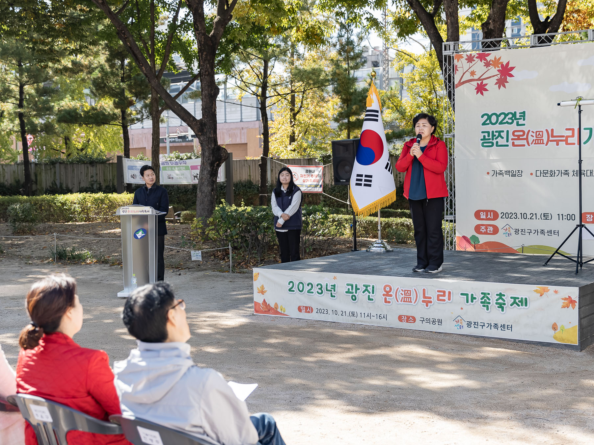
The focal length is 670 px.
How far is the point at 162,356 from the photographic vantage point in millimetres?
2335

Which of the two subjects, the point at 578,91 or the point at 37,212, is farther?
the point at 37,212

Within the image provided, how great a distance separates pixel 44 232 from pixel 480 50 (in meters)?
11.6

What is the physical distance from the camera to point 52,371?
2534 mm

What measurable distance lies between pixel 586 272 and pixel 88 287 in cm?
680

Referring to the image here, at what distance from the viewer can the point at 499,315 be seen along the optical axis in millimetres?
6440

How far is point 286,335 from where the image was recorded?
6891 mm

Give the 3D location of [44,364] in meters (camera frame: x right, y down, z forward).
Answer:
(-0.94, 0.53, 2.56)

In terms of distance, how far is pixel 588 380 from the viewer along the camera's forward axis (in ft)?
16.8

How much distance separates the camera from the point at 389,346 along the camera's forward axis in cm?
631

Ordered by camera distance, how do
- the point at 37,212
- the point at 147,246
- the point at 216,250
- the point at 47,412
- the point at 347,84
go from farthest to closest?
1. the point at 347,84
2. the point at 37,212
3. the point at 216,250
4. the point at 147,246
5. the point at 47,412

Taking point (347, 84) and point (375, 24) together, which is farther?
point (347, 84)

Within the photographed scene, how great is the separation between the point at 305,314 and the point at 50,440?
5.24 meters

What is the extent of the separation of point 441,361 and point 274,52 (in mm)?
18193

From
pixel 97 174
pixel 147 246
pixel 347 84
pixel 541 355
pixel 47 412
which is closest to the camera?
pixel 47 412

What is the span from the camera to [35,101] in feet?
86.1

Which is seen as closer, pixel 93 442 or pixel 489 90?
pixel 93 442

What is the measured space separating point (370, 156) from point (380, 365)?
446 cm

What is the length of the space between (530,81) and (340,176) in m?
3.05

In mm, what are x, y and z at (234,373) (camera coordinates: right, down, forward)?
(-493, 1202, 5377)

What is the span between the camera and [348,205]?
21.9 meters

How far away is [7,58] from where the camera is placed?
24706mm

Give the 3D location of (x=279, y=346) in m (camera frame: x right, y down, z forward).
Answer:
(-0.16, 1.17, 6.39)
